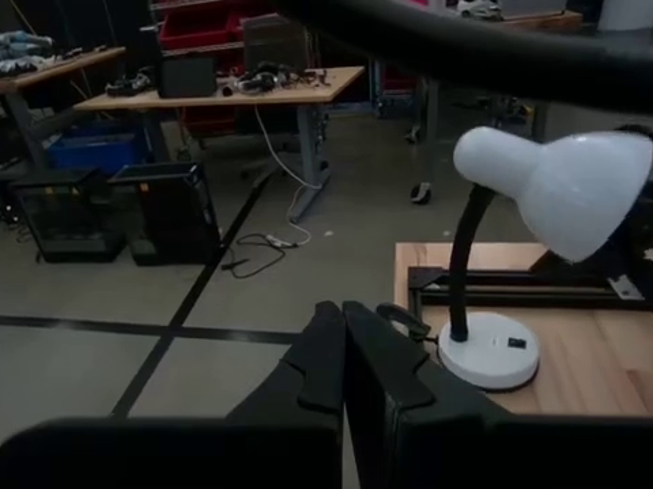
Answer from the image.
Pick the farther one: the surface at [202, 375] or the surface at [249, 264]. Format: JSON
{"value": "surface at [249, 264]"}
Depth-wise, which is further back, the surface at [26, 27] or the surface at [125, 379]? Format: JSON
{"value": "surface at [26, 27]"}
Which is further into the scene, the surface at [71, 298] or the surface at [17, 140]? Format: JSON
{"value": "surface at [17, 140]"}
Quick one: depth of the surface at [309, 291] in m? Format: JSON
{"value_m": 2.2}
